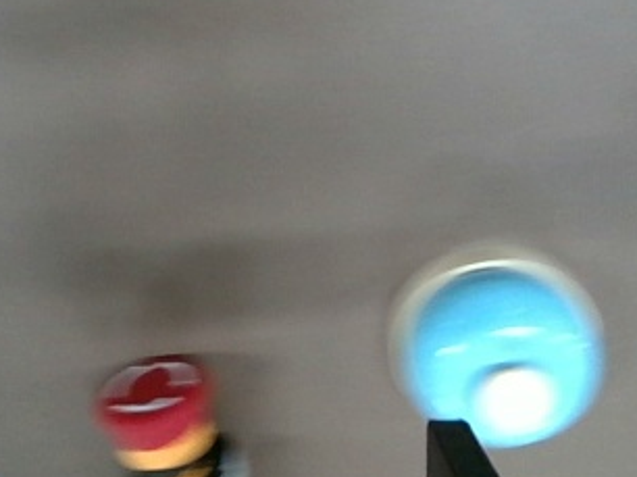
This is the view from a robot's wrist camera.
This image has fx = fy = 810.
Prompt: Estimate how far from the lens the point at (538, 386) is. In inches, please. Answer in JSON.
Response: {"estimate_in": 9.9}

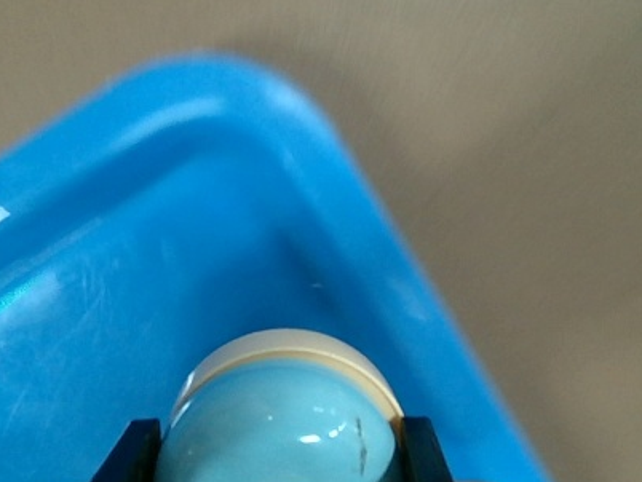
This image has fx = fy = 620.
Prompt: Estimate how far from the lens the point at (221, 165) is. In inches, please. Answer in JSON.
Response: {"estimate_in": 6.9}

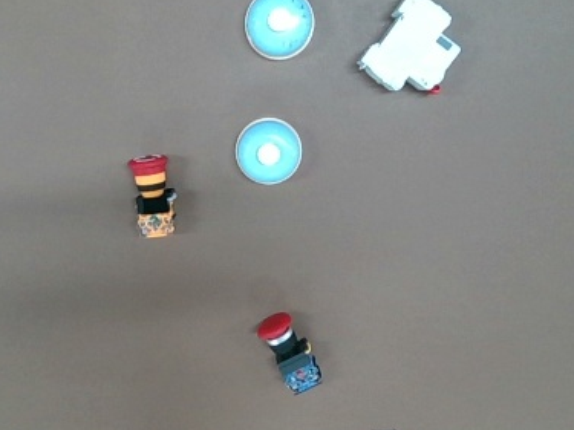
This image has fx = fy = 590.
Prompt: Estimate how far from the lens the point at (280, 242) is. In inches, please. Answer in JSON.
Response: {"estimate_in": 23.7}

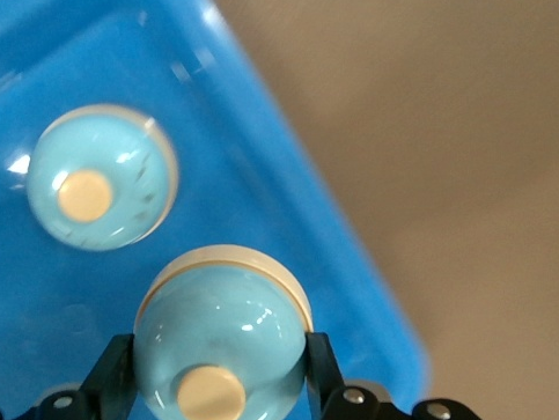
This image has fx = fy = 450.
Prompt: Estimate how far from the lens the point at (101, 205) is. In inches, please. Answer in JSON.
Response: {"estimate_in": 6.5}

